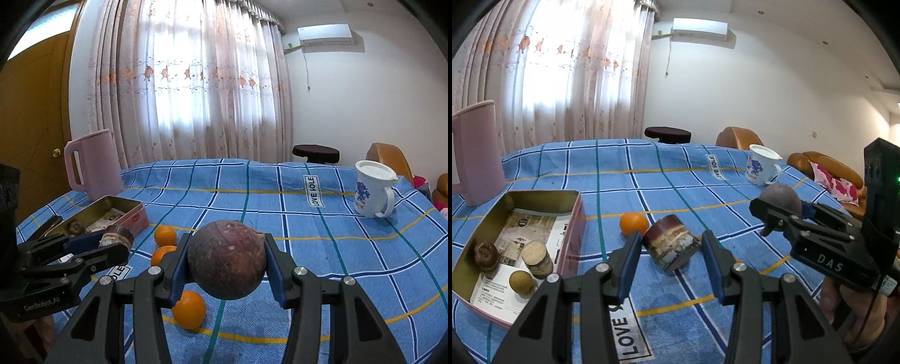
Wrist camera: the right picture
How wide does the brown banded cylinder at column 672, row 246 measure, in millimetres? About 35 mm across.
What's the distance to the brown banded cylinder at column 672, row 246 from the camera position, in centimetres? 10.4 cm or so.
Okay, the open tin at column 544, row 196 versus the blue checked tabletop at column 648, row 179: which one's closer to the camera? The open tin is nearer.
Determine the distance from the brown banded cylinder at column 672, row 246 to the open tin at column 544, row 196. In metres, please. ~0.220 m
